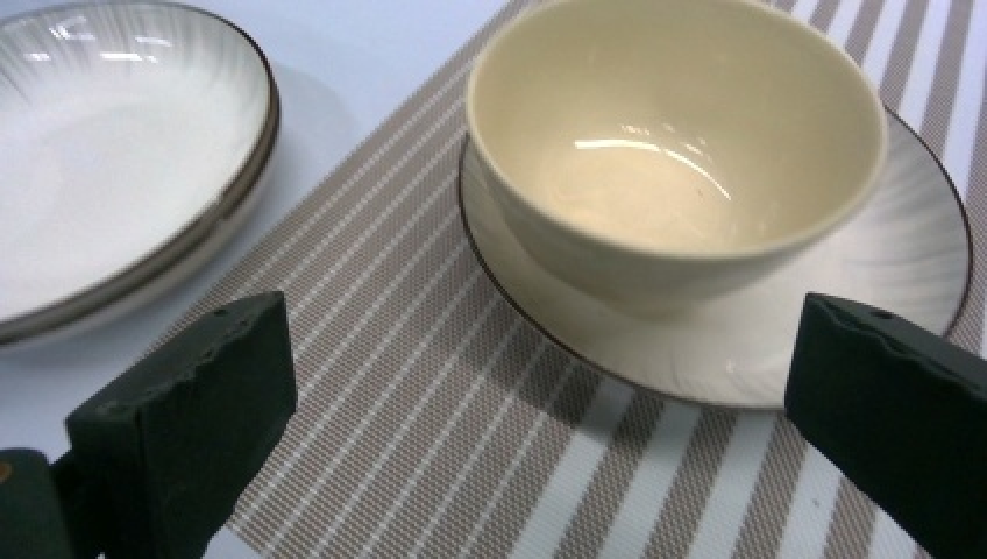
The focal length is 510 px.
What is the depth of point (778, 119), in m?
0.179
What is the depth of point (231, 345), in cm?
6.8
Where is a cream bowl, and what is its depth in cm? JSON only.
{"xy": [676, 138], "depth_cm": 21.2}
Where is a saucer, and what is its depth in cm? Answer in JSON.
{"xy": [909, 257], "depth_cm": 18.2}
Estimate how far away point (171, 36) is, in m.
0.246
